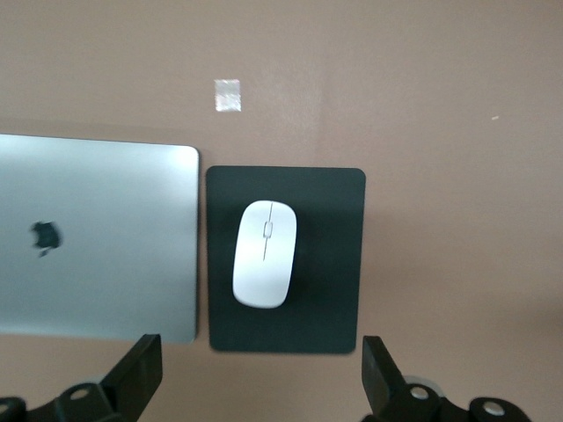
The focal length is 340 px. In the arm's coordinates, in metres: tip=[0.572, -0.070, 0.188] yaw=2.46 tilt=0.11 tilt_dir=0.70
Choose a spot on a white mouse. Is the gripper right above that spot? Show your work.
White mouse: at (265, 251)
Spot straight below the gripper: (277, 239)
Gap right in the image ≈ -0.013 m
Gap up in the image ≈ -0.011 m
Image right, in the arm's axes = (cos(yaw), sin(yaw)) = (cos(2.46), sin(2.46)) = (-0.777, 0.630)
Image up, in the arm's axes = (-sin(yaw), cos(yaw)) = (-0.630, -0.777)
Move = gap right · image right + gap up · image up = -0.013 · (-0.777, 0.630) + (-0.011) · (-0.630, -0.777) = (0.017, 0.000) m
Goal = tip + move = (0.572, -0.070) + (0.017, 0.000) = (0.589, -0.070) m
Length of the move = √(0.017² + 0.000²) = 0.017 m
Lined up (within 0.02 m)? 0.017 < 0.02, so yes
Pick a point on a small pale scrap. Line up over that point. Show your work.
Small pale scrap: at (227, 88)
Spot straight below the gripper: (277, 239)
Gap right in the image ≈ -0.047 m
Gap up in the image ≈ 0.151 m
Image right, in the arm's axes = (cos(yaw), sin(yaw)) = (cos(2.46), sin(2.46)) = (-0.777, 0.630)
Image up, in the arm's axes = (-sin(yaw), cos(yaw)) = (-0.630, -0.777)
Move = gap right · image right + gap up · image up = -0.047 · (-0.777, 0.630) + 0.151 · (-0.630, -0.777) = (-0.059, -0.147) m
Goal = tip + move = (0.572, -0.070) + (-0.059, -0.147) = (0.513, -0.217) m
Length of the move = √((-0.059)² + (-0.147)²) = 0.158 m
Lined up before moving (within 0.02 m)? 0.158 ≥ 0.02, so no
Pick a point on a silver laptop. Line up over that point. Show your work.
Silver laptop: at (98, 214)
Spot straight below the gripper: (277, 239)
Gap right in the image ≈ -0.181 m
Gap up in the image ≈ 0.030 m
Image right, in the arm's axes = (cos(yaw), sin(yaw)) = (cos(2.46), sin(2.46)) = (-0.777, 0.630)
Image up, in the arm's axes = (-sin(yaw), cos(yaw)) = (-0.630, -0.777)
Move = gap right · image right + gap up · image up = -0.181 · (-0.777, 0.630) + 0.030 · (-0.630, -0.777) = (0.122, -0.137) m
Goal = tip + move = (0.572, -0.070) + (0.122, -0.137) = (0.694, -0.207) m
Length of the move = √(0.122² + (-0.137)²) = 0.183 m
Lined up before moving (within 0.02 m)? 0.183 ≥ 0.02, so no
